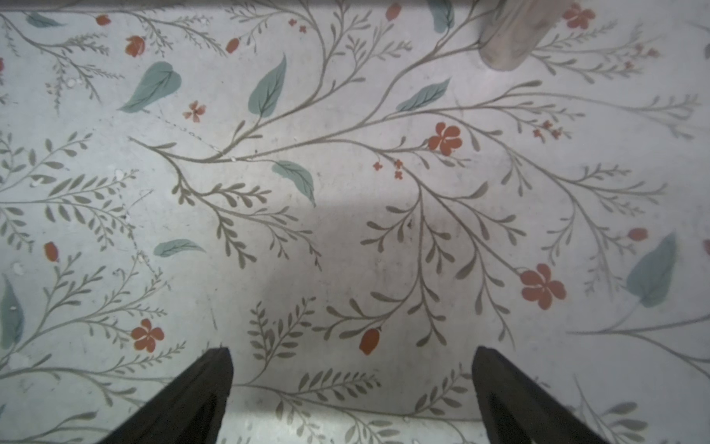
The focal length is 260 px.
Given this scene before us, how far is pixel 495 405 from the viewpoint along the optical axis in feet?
0.284

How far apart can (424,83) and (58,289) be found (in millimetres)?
202

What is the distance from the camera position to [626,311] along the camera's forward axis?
0.389 feet

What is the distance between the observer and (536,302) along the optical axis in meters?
0.120

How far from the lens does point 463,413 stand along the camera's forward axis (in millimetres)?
116

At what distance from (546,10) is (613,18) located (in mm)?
70

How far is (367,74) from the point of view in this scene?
132 millimetres

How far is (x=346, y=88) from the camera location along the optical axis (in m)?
0.131

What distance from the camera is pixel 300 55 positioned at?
13.4cm

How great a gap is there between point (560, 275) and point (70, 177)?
0.242 m

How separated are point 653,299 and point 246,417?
0.616 feet

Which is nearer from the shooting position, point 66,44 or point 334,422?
point 334,422

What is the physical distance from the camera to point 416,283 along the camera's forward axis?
0.398ft

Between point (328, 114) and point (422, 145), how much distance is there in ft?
0.159

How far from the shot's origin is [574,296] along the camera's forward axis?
4.70 inches

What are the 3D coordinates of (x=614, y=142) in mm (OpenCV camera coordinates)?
(124, -36, 126)

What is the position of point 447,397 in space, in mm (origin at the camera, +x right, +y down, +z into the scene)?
(40, 72, 117)

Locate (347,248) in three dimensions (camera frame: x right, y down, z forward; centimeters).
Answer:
(-0.4, 1.1, 12.3)

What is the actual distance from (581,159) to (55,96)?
26.9 cm
